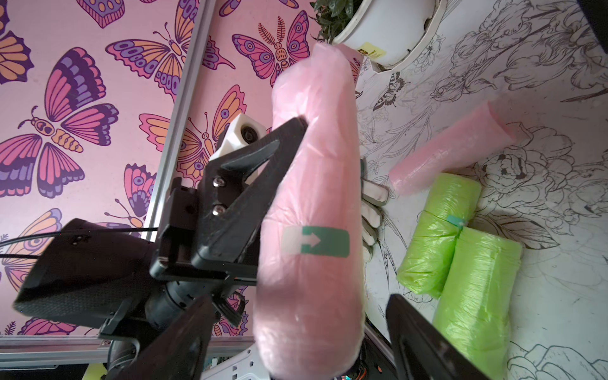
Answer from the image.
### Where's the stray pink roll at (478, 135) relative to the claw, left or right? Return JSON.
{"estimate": "right"}

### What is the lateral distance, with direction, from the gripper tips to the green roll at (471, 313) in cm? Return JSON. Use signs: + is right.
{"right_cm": 16.5}

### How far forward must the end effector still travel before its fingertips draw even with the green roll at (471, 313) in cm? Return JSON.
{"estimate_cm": 7.1}

